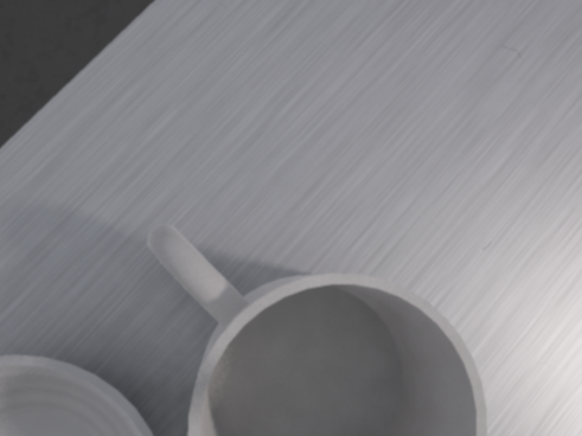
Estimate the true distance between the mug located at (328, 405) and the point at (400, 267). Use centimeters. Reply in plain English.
Between the mug located at (328, 405) and the point at (400, 267), the distance is 6.1 centimeters.
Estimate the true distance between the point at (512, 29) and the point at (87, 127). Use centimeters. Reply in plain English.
Between the point at (512, 29) and the point at (87, 127), the distance is 18.1 centimeters.
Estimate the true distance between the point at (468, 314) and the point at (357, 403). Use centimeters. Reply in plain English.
Between the point at (468, 314) and the point at (357, 403), the distance is 5.8 centimeters.
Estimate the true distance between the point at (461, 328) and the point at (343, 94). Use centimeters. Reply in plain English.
Between the point at (461, 328) and the point at (343, 94), the distance is 10.7 centimeters.
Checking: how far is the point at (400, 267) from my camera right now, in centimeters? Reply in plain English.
Judging by eye, the point at (400, 267) is 25.9 centimeters from the camera.
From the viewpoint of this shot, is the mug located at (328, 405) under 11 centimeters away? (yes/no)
No
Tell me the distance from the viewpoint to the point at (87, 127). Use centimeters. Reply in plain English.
In this image, the depth of the point at (87, 127) is roughly 25.2 centimeters.
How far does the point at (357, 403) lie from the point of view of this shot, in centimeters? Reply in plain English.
Seen from the camera, the point at (357, 403) lies at a depth of 24.8 centimeters.
